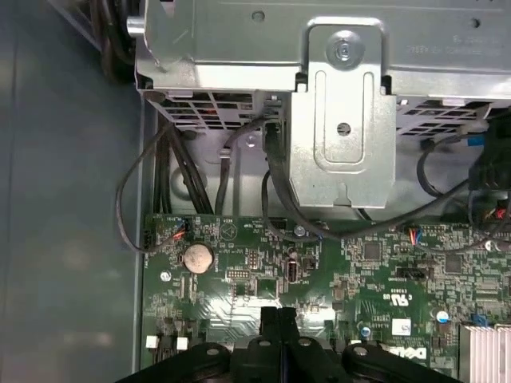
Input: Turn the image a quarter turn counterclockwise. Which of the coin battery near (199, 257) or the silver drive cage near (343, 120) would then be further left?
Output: the silver drive cage
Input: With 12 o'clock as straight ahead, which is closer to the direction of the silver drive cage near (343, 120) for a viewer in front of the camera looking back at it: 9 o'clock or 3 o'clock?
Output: 9 o'clock
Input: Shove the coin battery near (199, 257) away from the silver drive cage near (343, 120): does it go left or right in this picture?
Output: left
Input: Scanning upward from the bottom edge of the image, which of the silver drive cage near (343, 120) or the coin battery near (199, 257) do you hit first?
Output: the coin battery
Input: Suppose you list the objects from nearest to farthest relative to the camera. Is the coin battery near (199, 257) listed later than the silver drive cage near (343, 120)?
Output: yes
